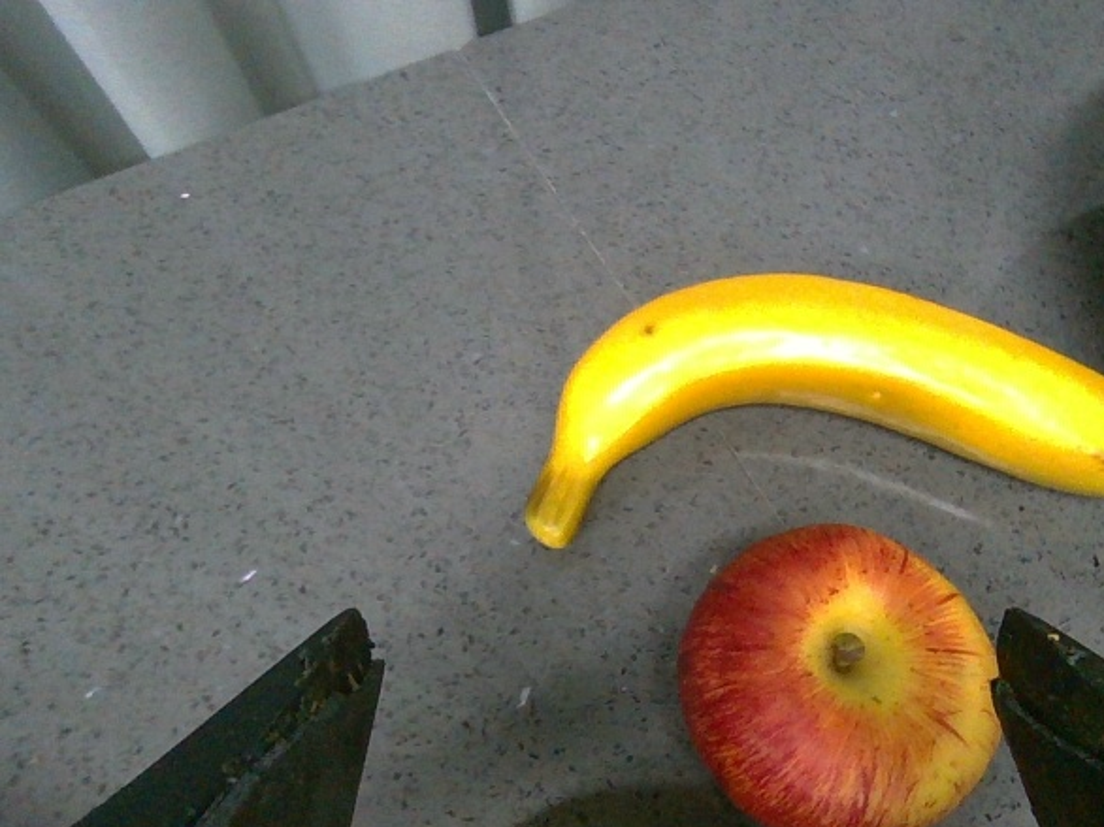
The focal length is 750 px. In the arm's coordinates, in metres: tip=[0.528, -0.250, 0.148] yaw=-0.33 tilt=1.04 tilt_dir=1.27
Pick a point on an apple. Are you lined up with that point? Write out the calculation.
Apple: pixel (839, 664)
Where the gripper would land if lowered straight down: (644, 756)
Gap right in the picture ≈ 0.040 m
Gap up in the picture ≈ 0.010 m
Picture right, in the arm's axes = (cos(yaw), sin(yaw)) = (cos(-0.33), sin(-0.33)) = (0.946, -0.324)
Picture up, in the arm's axes = (-sin(yaw), cos(yaw)) = (0.324, 0.946)
Move = gap right × picture right + gap up × picture up = 0.040 × (0.946, -0.324) + 0.010 × (0.324, 0.946) = (0.041, -0.004) m
New position = tip + move = (0.528, -0.250) + (0.041, -0.004) = (0.569, -0.254) m
Length of the move = √(0.041² + (-0.004)²) = 0.041 m
Lined up (within 0.02 m)? 0.041 ≥ 0.02, so no
